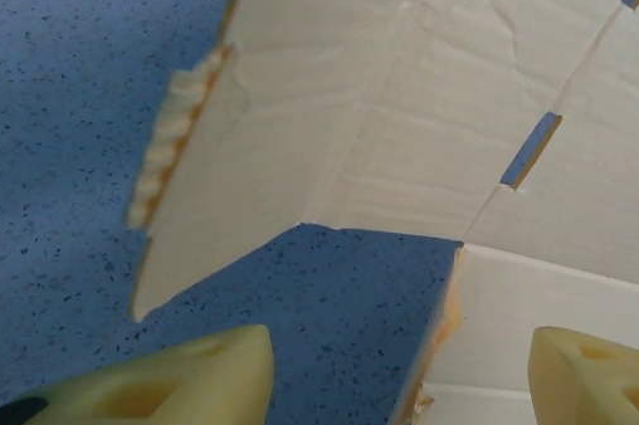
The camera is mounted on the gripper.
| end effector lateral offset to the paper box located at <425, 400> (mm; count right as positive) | +7 |
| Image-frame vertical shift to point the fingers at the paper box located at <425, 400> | down |
